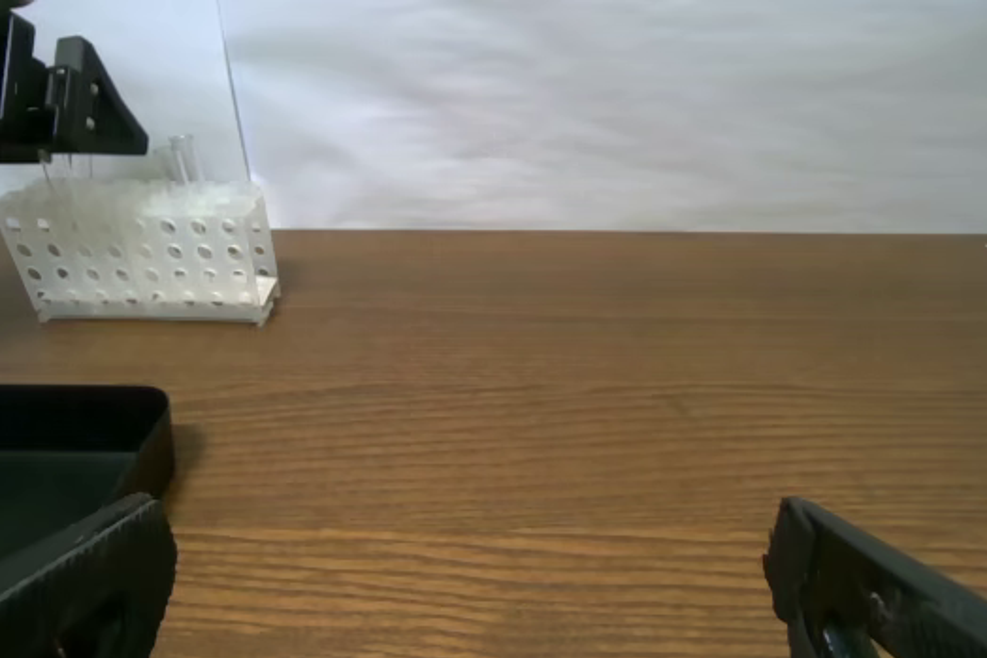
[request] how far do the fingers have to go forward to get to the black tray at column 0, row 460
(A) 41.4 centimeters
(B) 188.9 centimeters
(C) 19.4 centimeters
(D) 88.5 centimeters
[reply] C
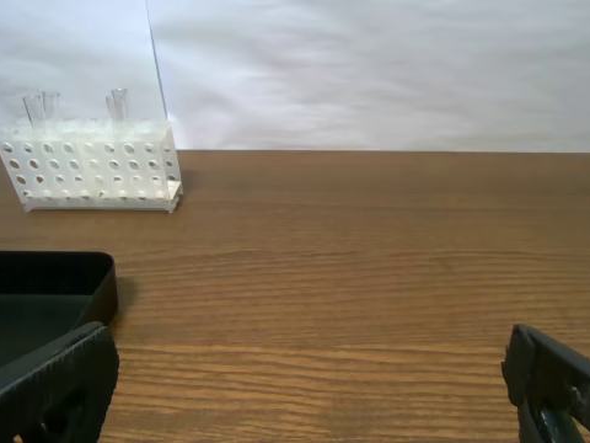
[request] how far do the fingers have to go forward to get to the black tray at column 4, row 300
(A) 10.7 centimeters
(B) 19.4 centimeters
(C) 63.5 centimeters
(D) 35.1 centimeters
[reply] B
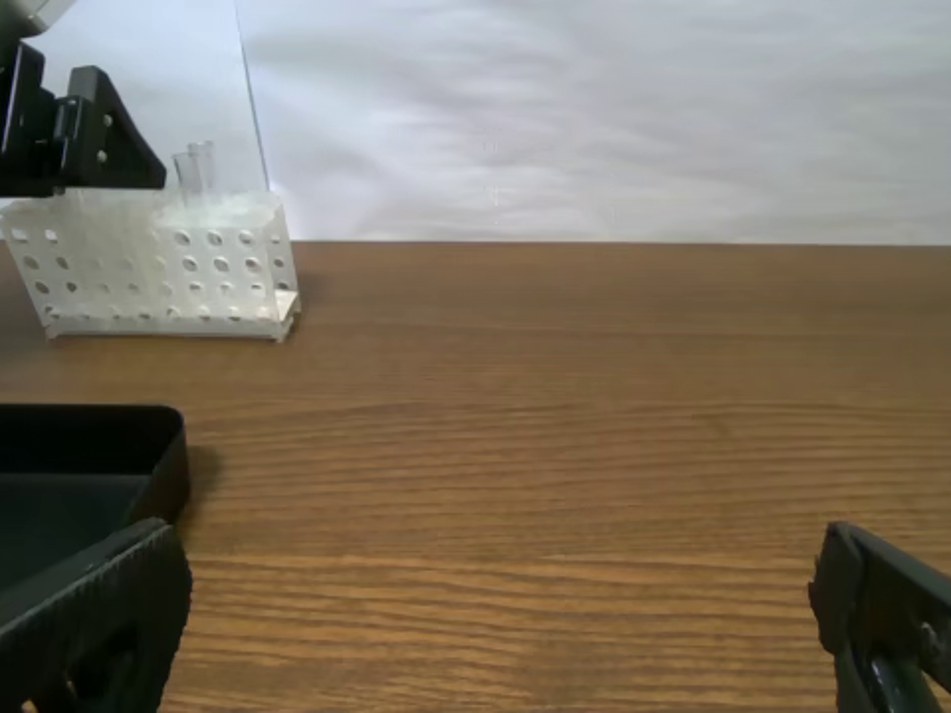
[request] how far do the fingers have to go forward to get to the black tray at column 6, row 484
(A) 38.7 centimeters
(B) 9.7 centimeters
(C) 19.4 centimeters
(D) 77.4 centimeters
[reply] C
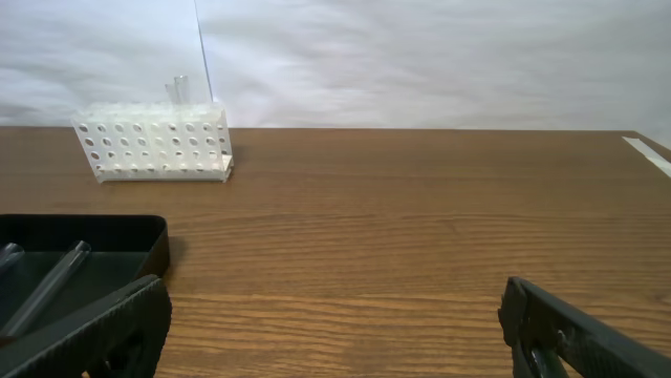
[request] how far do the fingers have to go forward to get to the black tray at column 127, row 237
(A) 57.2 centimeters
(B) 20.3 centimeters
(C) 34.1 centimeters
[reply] B
